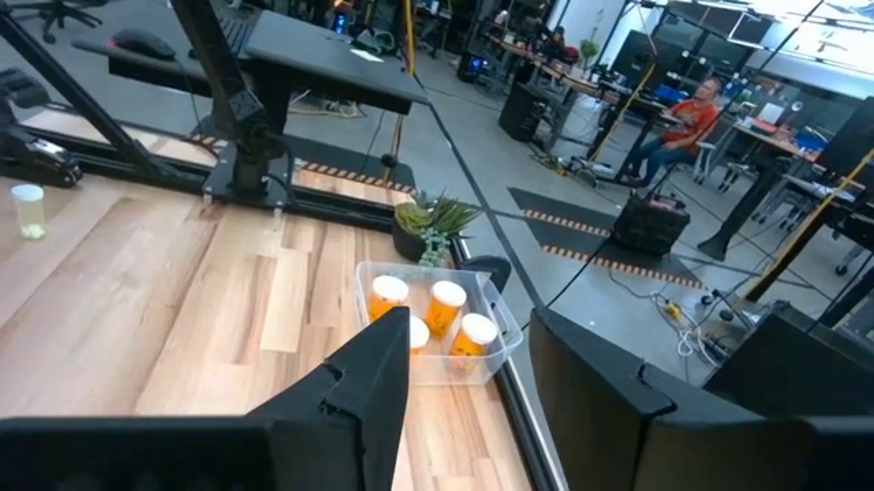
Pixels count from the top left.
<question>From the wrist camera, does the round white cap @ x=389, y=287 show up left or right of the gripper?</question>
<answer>left</answer>
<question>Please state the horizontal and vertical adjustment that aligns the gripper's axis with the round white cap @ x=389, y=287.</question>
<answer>0.066 m to the left / 0.183 m down</answer>
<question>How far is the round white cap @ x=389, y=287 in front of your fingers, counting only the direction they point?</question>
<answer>0.403 m</answer>
